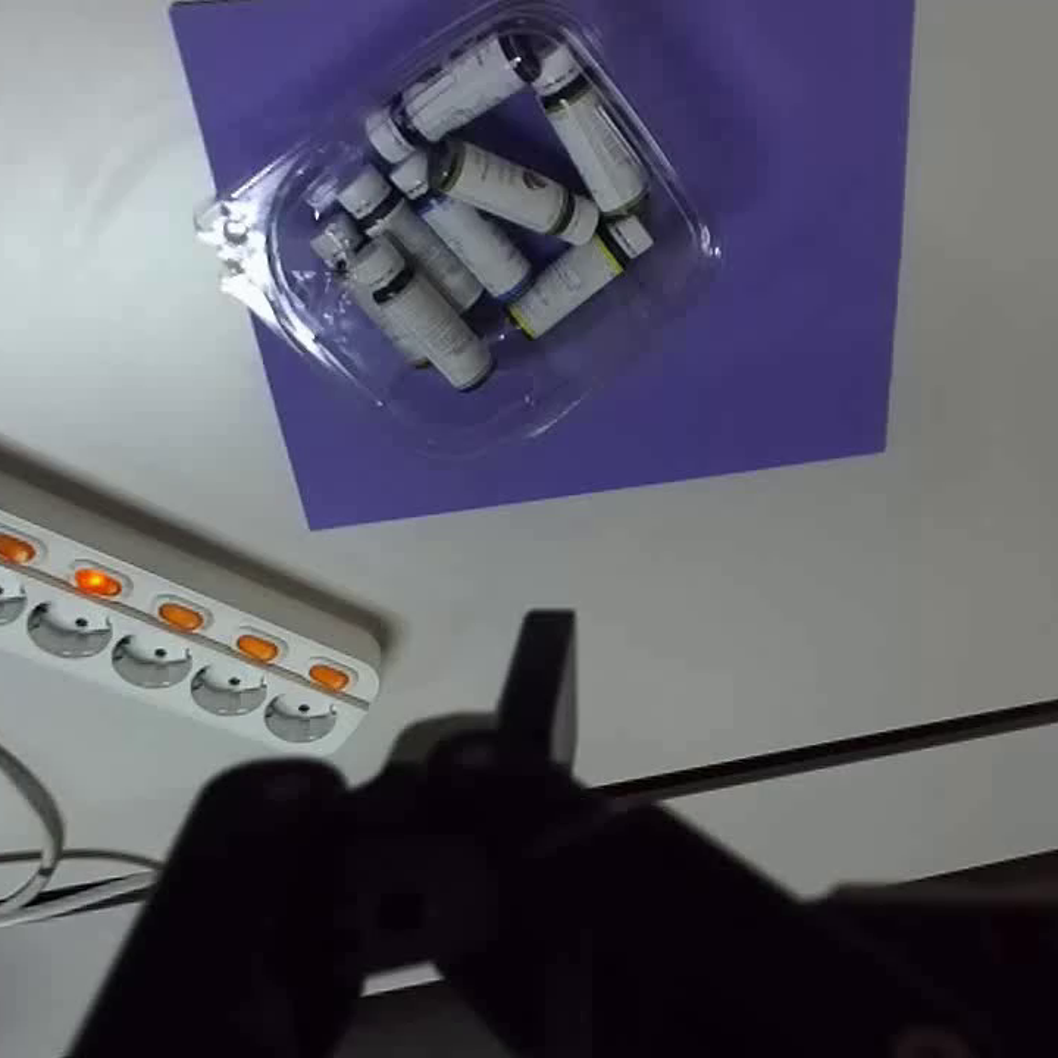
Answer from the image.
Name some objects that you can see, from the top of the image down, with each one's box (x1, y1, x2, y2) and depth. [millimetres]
- purple sheet: [172, 0, 913, 529], 518 mm
- clear plastic container: [197, 1, 720, 457], 489 mm
- small white labeled vial: [364, 35, 539, 165], 433 mm
- small white labeled vial: [533, 44, 647, 217], 467 mm
- small white labeled vial: [431, 140, 600, 245], 449 mm
- small white labeled vial: [389, 153, 532, 301], 477 mm
- small white labeled vial: [338, 168, 482, 312], 461 mm
- small white labeled vial: [310, 215, 429, 367], 469 mm
- small white labeled vial: [508, 217, 654, 339], 497 mm
- small white labeled vial: [348, 237, 492, 391], 487 mm

